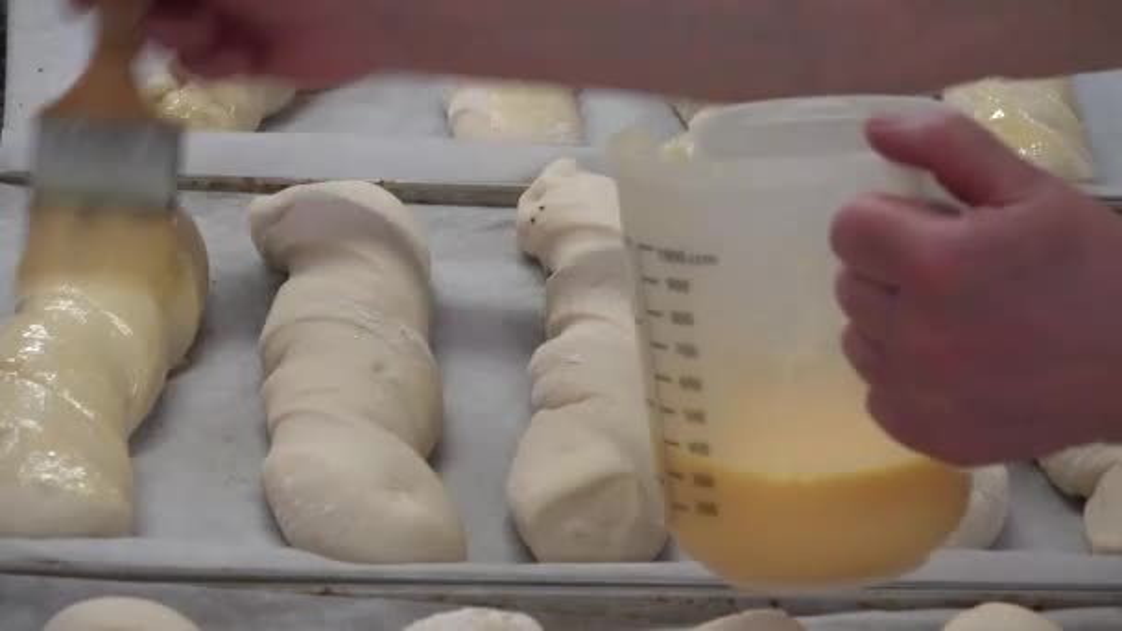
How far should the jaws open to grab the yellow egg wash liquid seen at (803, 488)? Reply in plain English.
To fit around the yellow egg wash liquid seen at (803, 488), the fingers should spread 10.5 cm.
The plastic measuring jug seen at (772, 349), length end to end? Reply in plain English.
The span of the plastic measuring jug seen at (772, 349) along its longest direction is 16.7 cm.
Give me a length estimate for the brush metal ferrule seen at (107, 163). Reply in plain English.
The actual length of the brush metal ferrule seen at (107, 163) is close to 5.4 cm.
